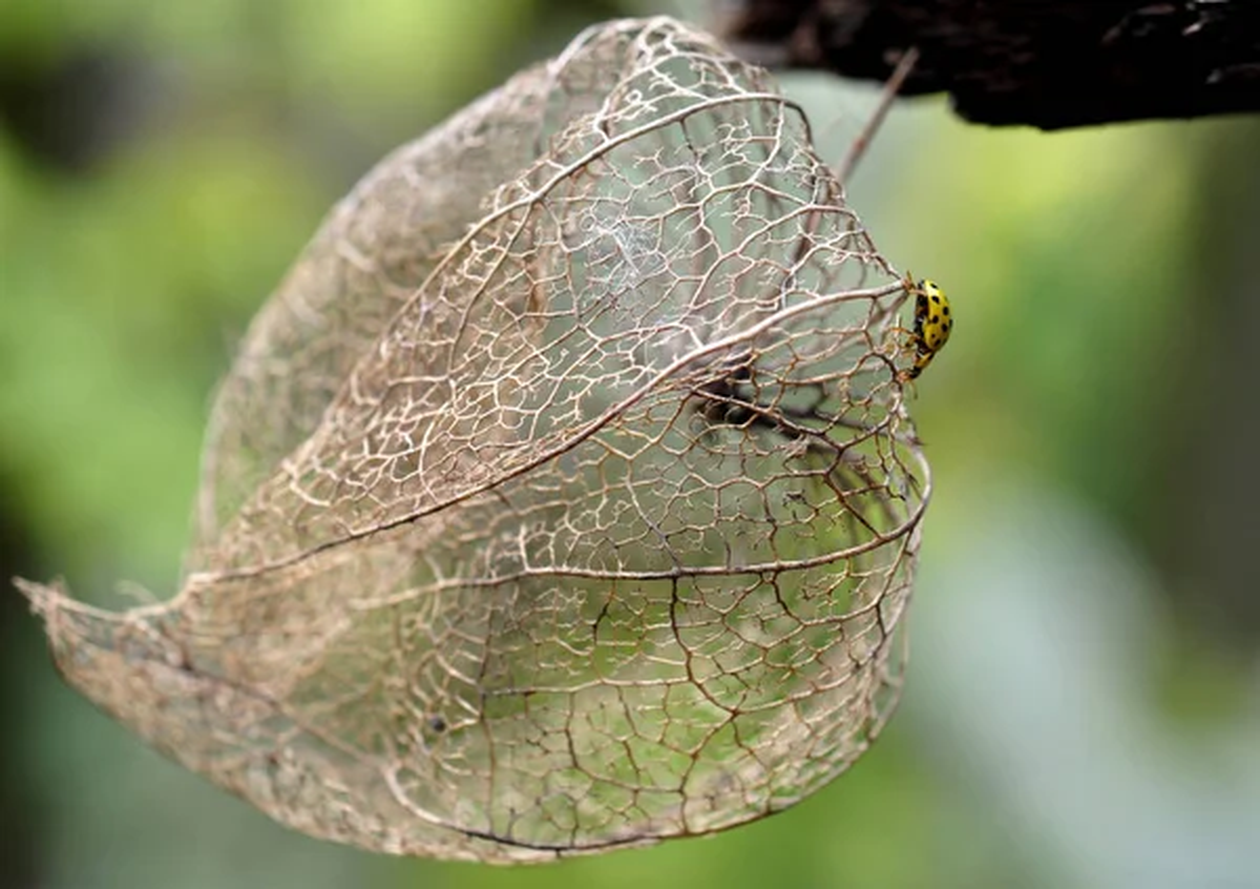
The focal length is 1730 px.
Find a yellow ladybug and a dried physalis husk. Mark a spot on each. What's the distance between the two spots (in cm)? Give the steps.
Yellow ladybug: at (929, 326), depth: about 7.6 cm
Dried physalis husk: at (547, 486), depth: about 8.2 cm
Offset across the image: about 1.8 cm
Depth offset = 8.2 - 7.6 = 0.6 cm
Distance = sqrt(offset across the image^2 + depth offset^2) = sqrt(1.8^2 + 0.6^2) = 1.9 cm
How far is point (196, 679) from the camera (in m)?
0.090
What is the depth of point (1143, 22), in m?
0.090
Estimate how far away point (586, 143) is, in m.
0.080
